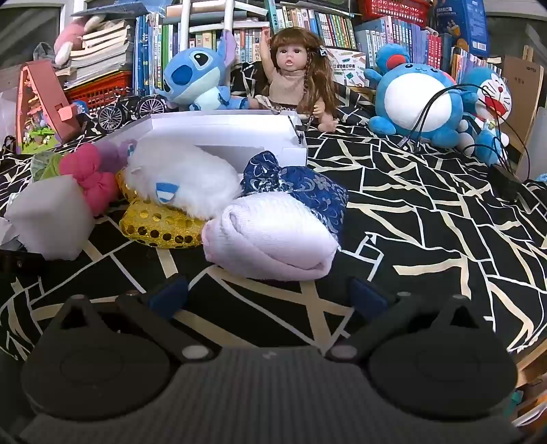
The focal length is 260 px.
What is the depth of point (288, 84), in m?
0.49
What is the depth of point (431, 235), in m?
0.20
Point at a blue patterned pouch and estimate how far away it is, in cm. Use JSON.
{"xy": [320, 193], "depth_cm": 19.9}
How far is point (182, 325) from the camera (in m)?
0.13
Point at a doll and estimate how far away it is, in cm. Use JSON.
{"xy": [297, 67], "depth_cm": 45.8}
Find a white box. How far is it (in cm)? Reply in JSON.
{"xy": [230, 134], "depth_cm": 41.2}
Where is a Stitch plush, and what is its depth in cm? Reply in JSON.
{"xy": [194, 74], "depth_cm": 44.2}
